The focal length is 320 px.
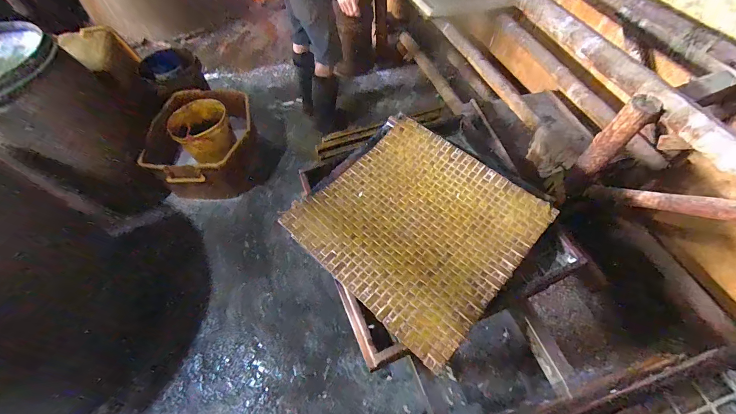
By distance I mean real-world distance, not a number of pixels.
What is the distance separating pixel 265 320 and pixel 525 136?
1.397 meters

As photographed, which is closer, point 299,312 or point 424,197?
point 424,197

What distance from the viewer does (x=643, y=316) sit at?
4.259ft

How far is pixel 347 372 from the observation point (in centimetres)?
127.5

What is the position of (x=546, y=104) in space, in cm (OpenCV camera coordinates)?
(86.7, -49.8, 157.7)

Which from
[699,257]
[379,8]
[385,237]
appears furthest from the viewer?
[379,8]

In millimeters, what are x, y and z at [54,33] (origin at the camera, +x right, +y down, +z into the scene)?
(-1492, -827, 1540)

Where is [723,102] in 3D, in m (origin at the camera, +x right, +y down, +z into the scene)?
(1.030, -0.303, 0.940)

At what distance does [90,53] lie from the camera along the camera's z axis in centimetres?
183.9

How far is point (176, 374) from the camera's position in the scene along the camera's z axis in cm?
125.5

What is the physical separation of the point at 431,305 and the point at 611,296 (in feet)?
3.657

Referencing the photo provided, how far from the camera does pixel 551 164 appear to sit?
1.169 m

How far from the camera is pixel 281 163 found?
6.425ft

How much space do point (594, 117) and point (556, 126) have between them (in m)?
0.140

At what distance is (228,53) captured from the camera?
243.5 centimetres

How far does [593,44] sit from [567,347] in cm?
114.6

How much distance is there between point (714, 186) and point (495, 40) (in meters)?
1.199

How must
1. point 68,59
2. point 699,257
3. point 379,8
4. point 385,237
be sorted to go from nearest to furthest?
point 385,237
point 699,257
point 68,59
point 379,8

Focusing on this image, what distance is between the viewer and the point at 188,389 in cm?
123.1

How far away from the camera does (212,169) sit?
5.235 ft

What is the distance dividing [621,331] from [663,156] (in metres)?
0.709

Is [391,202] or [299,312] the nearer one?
[391,202]

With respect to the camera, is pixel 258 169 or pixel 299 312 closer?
pixel 299 312
